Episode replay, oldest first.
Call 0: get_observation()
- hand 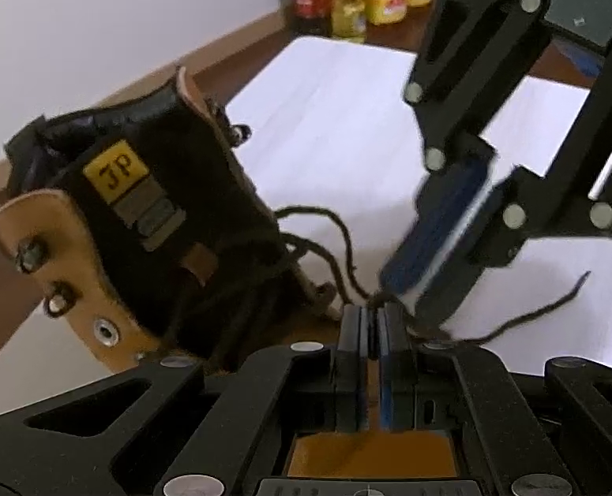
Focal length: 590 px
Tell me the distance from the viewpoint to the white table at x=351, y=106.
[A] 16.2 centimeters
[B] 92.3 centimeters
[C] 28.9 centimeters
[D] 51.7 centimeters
D
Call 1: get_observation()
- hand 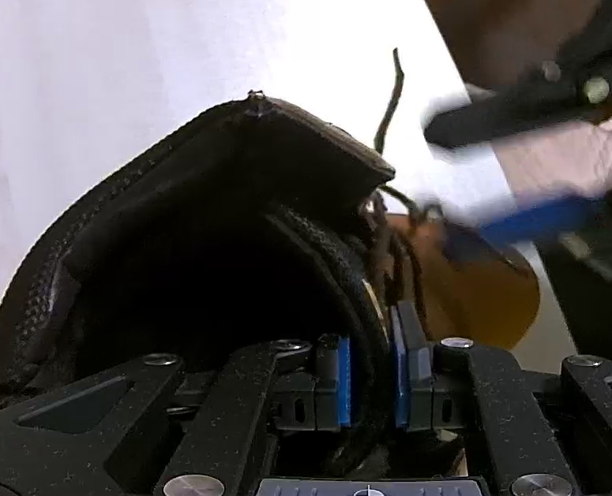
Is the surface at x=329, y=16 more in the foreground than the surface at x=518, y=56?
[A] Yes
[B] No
A
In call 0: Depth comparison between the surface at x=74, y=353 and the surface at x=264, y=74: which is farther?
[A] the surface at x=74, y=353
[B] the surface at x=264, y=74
B
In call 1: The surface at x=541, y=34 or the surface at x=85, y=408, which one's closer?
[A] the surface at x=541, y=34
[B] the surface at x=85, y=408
B
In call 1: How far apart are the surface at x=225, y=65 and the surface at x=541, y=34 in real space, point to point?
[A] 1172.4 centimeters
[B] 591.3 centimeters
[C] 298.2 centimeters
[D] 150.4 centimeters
D
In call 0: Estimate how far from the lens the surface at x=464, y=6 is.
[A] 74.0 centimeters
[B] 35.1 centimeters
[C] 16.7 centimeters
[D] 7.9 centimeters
C
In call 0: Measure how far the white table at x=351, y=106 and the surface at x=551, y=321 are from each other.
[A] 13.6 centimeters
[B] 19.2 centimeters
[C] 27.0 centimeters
C
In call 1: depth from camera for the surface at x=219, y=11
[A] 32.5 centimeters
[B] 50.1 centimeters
A
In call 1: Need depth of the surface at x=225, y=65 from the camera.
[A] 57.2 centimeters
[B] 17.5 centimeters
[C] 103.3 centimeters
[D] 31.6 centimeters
D
